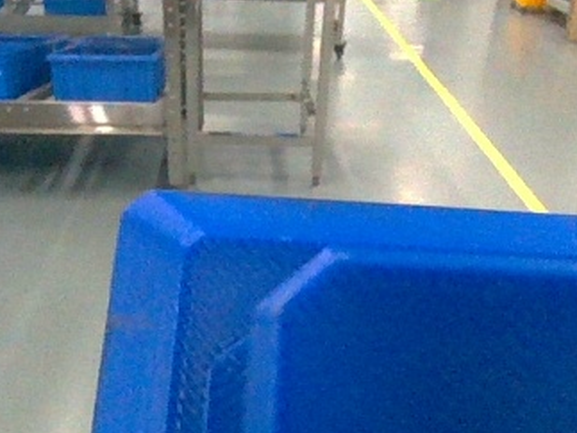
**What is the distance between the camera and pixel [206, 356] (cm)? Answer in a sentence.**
The camera is 6.2 centimetres from pixel [206, 356].

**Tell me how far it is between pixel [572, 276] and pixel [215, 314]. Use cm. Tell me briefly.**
Close to 3.0 centimetres.

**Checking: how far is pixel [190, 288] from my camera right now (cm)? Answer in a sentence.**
Pixel [190, 288] sits about 6.2 centimetres away.

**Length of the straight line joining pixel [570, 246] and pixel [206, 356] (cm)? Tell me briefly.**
Just about 3.4 centimetres.

